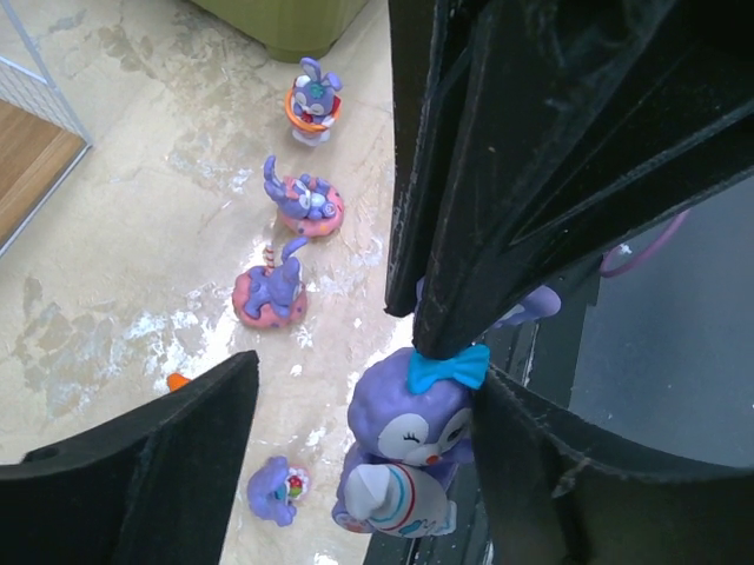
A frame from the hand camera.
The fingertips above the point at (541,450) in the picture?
yes
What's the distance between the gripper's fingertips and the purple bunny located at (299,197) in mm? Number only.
282
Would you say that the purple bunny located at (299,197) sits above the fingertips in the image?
yes
